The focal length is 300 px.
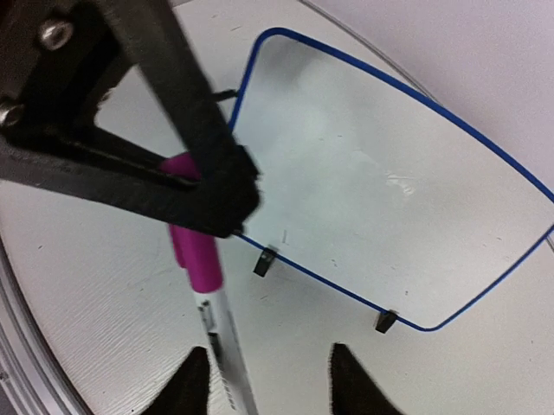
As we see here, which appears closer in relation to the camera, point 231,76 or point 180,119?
point 180,119

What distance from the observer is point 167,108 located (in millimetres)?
60

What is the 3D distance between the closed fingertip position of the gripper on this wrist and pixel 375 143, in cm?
17.2

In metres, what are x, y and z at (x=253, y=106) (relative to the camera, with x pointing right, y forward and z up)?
(-0.014, 0.233, 0.082)

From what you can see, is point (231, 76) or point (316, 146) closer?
point (316, 146)

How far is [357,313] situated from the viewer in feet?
1.068

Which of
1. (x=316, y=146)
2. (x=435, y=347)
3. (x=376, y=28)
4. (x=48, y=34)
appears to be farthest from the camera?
(x=376, y=28)

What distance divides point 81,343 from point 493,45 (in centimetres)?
73.5

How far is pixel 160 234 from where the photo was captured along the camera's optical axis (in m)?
0.333

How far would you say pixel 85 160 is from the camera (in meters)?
0.060

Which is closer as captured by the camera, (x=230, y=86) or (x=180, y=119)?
(x=180, y=119)

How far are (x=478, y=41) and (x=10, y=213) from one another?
0.784 metres

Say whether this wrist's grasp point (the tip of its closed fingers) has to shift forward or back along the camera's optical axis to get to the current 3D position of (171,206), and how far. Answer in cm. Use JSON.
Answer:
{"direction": "back", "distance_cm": 2.3}

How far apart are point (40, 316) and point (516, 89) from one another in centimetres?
78.6

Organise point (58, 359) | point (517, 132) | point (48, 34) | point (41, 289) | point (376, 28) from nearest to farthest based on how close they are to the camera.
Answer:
point (48, 34), point (58, 359), point (41, 289), point (517, 132), point (376, 28)

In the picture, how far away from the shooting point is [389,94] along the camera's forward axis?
0.187m

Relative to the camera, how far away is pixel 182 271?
32.1cm

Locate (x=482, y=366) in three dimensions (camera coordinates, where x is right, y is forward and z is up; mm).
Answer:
(305, 311, -228)

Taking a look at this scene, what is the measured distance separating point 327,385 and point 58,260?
354 millimetres

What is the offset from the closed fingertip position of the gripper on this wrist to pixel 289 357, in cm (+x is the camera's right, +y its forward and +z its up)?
(1.8, 20.5, -11.3)

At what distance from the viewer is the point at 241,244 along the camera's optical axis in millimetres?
341

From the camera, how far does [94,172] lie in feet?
0.201

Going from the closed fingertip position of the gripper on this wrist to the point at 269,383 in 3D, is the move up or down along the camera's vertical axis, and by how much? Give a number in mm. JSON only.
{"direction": "down", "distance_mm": 140}

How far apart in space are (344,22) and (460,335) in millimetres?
642

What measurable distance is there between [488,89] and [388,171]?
0.400 metres

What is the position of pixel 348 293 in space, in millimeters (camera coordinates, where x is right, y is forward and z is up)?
(85, 311, -94)

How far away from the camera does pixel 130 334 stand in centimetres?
28.6
